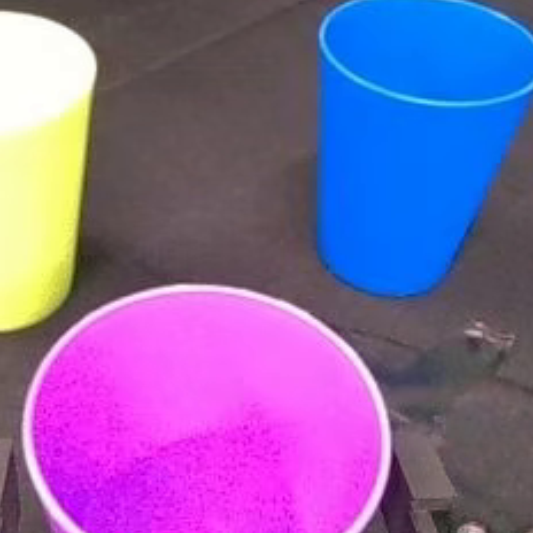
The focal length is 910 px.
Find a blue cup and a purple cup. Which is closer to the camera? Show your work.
Blue cup: pixel (433, 76), depth ≈ 29.7 cm
Purple cup: pixel (207, 444), depth ≈ 20.7 cm
Comparison: 20.7 < 29.7
Answer: purple cup
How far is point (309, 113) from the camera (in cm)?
37.5
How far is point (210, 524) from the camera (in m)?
0.220
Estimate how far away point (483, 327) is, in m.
0.283
